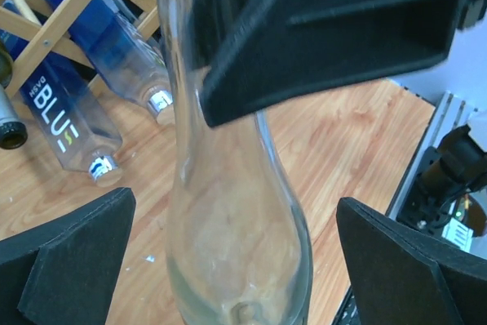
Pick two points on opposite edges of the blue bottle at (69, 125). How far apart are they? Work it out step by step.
Physical size ≈ 7.5 cm
Edge pixels: (47, 141), (100, 105)
Size in pixels = sqrt((100 - 47)^2 + (141 - 105)^2) = 64 px
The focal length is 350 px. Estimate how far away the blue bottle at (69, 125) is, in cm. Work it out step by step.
Depth = focal length * physical size / size in pixels = 350 * 7.5 / 64 = 41.0 cm
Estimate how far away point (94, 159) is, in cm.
40.6
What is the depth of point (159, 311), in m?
0.40
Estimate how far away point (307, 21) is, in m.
0.10
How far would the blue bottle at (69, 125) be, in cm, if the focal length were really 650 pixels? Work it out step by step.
Depth = focal length * physical size / size in pixels = 650 * 7.5 / 64 = 76.2 cm
